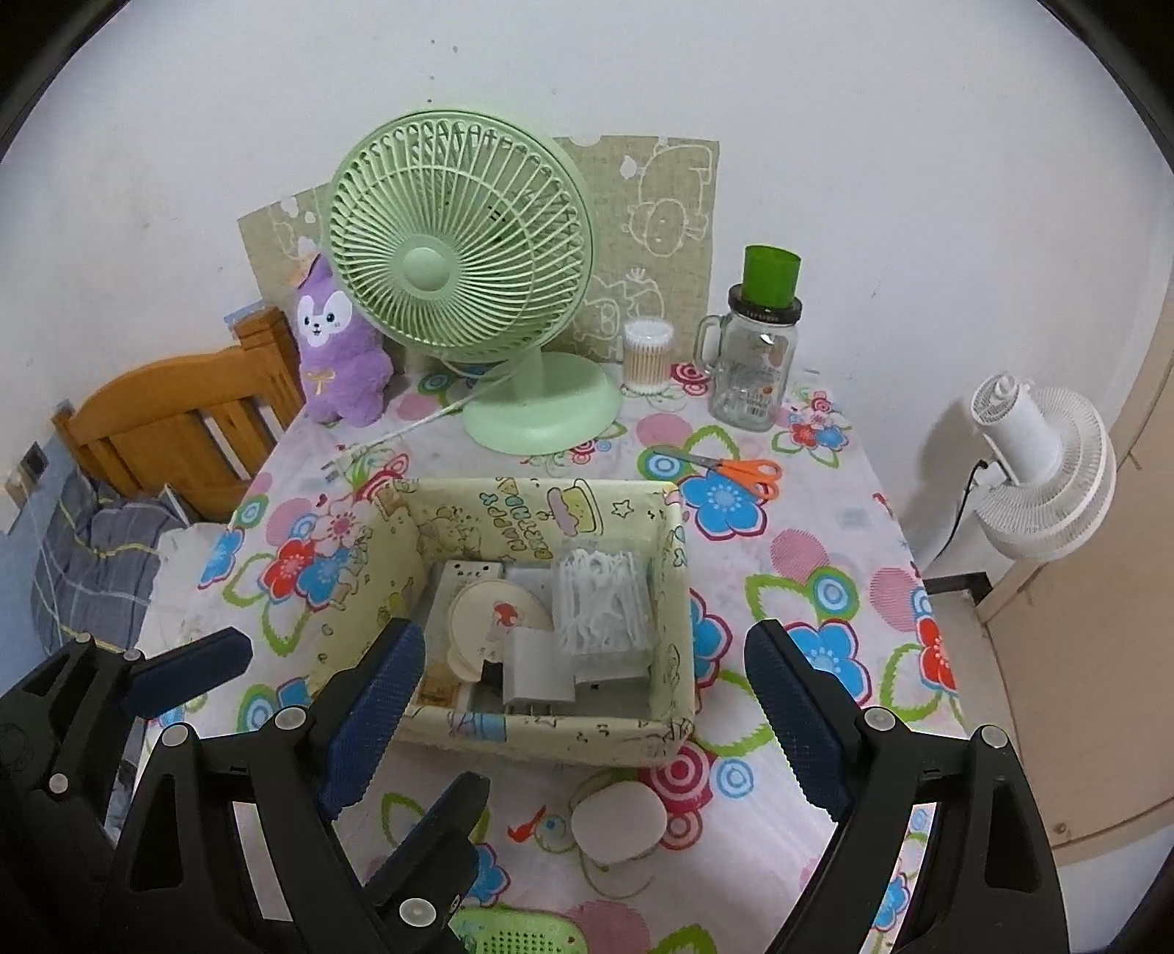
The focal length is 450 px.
(1) Is the claim 'the cotton swab jar is nearer the camera than the green desk fan' false?
Solution: yes
(2) Which of the white charger or the cotton swab jar would a wiper moving upward from the image's bottom border reach sooner?
Solution: the white charger
(3) Suppose the cotton swab jar slid a tiny bit right within the picture. Would its on-screen distance from the green desk fan grow?
Solution: yes
(4) Which way should a wrist camera swing, right or left, to re-center its view from the purple plush to the white charger?
Solution: right
(5) For a time-of-flight sensor at the lens, would the purple plush or the white charger return its echo later? Answer the white charger or the purple plush.
Solution: the purple plush
(6) Which side border of the image, right or left, has more space between it and the purple plush?
Solution: right
